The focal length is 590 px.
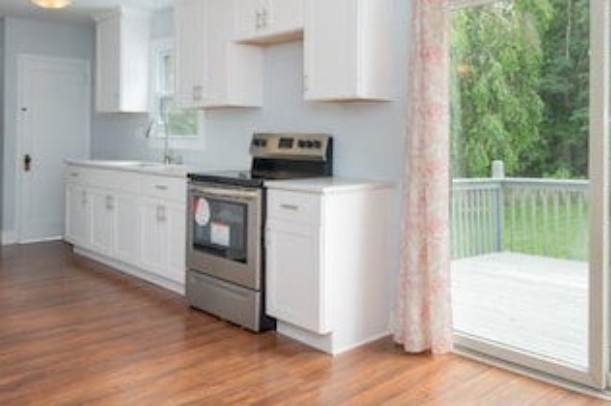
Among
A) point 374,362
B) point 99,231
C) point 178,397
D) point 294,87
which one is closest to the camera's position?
point 178,397

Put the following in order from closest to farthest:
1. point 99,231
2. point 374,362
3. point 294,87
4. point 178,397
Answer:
point 178,397, point 374,362, point 294,87, point 99,231

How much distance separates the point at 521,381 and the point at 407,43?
195 centimetres

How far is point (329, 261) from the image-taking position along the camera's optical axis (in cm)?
343

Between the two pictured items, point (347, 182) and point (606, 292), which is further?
point (347, 182)

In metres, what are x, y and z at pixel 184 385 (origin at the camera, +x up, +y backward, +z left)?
(-0.87, -2.95, 0.59)

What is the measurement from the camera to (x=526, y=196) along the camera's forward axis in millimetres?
3372

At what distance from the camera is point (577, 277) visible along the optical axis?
320 centimetres

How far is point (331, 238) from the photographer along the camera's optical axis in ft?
11.2

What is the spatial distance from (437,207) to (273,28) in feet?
5.37

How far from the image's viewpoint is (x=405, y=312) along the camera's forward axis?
3.55 m

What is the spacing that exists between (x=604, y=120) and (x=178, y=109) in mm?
3501

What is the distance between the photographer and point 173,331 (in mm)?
3729

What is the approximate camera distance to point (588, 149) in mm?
3027

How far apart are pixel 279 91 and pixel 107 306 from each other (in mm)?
1976

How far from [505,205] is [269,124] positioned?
6.05 feet

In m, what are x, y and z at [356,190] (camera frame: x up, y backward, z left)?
(0.09, -3.53, -0.29)

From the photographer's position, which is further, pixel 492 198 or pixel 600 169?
pixel 492 198

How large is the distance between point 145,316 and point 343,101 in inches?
76.4

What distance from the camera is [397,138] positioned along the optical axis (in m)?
3.70

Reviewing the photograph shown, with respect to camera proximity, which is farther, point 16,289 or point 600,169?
point 16,289

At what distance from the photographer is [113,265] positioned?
17.7ft

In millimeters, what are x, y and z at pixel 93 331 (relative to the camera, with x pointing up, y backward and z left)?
(-775, -3672, 1304)
